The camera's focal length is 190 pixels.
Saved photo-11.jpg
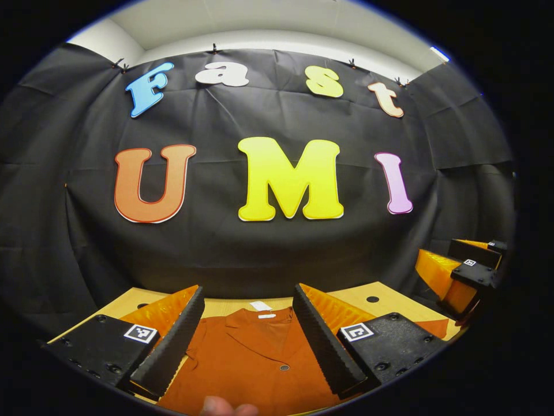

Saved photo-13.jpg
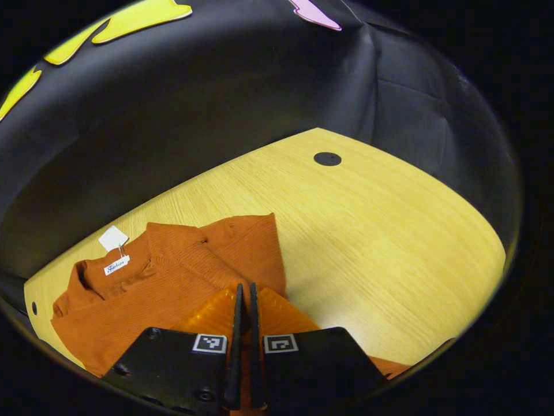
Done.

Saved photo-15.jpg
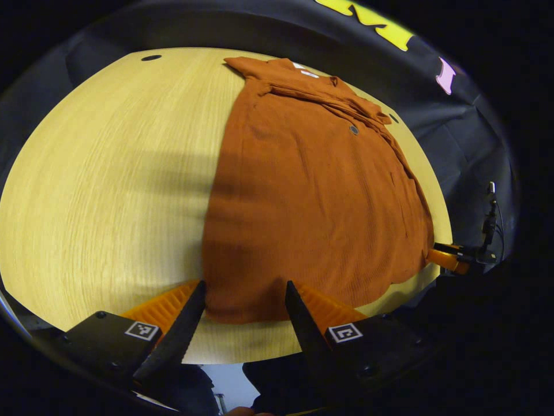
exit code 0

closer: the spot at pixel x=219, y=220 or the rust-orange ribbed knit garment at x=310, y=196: The spot at pixel x=219, y=220
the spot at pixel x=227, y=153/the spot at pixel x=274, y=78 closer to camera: The spot at pixel x=227, y=153
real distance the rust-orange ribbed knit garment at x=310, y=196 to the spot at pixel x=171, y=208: 5.5 inches
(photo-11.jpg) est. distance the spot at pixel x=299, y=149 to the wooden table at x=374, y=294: 26.4 inches
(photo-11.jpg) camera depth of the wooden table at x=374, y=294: 22.2 inches
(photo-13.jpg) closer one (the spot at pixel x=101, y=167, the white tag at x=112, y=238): The spot at pixel x=101, y=167
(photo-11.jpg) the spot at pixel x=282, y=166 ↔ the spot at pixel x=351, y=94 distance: 23.7 inches
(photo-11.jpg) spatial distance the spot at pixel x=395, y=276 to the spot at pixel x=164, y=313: 36.7 inches
